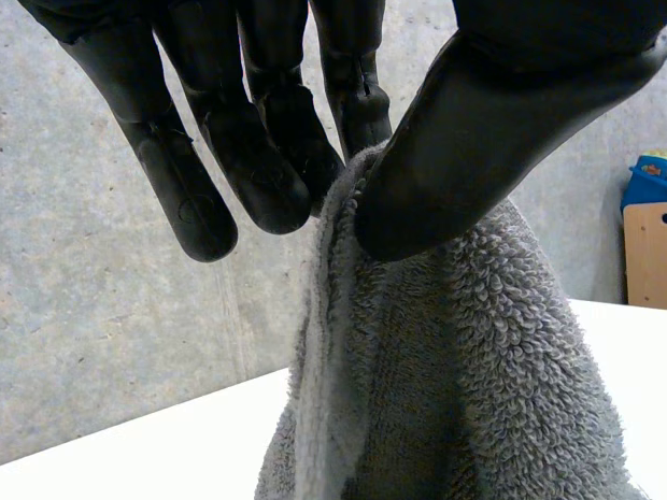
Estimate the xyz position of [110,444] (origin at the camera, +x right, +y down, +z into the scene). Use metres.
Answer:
(-0.279, 0.244, 0.522)

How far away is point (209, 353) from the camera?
25.00 inches

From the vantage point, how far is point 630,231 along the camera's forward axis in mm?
1233

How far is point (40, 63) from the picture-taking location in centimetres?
51.9

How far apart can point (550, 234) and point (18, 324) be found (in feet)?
3.69

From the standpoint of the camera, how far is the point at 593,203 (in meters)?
1.21

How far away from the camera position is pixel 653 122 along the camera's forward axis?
1392mm

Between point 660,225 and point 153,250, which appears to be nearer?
point 153,250

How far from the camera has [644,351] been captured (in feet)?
1.86

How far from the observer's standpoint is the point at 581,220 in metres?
1.17

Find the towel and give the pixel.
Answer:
[460,358]

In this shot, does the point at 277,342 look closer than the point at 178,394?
No

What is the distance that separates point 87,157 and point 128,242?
121mm

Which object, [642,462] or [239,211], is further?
[239,211]

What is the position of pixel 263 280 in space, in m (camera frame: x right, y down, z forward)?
(-0.113, 0.049, 0.680)

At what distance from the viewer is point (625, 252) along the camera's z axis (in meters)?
1.31

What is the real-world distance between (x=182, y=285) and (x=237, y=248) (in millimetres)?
99

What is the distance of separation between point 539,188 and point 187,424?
3.151 ft
